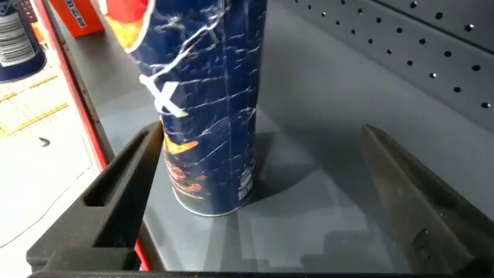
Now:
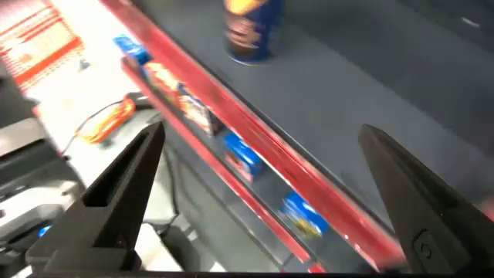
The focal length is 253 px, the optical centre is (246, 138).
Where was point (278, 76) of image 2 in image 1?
[254, 242]
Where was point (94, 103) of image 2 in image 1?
hidden
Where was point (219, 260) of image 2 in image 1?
out of view
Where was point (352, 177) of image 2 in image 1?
out of view
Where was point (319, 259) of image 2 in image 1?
out of view
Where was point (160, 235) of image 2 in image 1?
out of view
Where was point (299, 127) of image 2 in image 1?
out of view
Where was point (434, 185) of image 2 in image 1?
on the gripper
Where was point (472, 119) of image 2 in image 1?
out of view
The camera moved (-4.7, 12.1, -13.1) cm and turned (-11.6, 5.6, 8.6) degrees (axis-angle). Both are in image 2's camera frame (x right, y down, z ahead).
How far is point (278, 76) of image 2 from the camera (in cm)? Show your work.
In image 1: (254, 242)
Lens distortion: small
Without the rotation = (254, 242) rotated by (11.6, -5.6, -8.6) degrees = (240, 186)
Shift in y = 186 - 76 = 110 px
Pixels from centre = 186 - 138 = 48 px
Depth = (focal length * move down - pixels from centre * move ahead) / shift = (253 * 12.1 - 48 * (-13.1)) / 110 = (3061.3 - (-628.8)) / 110 = 3690.1 / 110 = 33.5 cm
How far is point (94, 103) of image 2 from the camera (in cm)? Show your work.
In image 1: hidden, so can't triangulate
Depth by eye ~ 141.6 cm
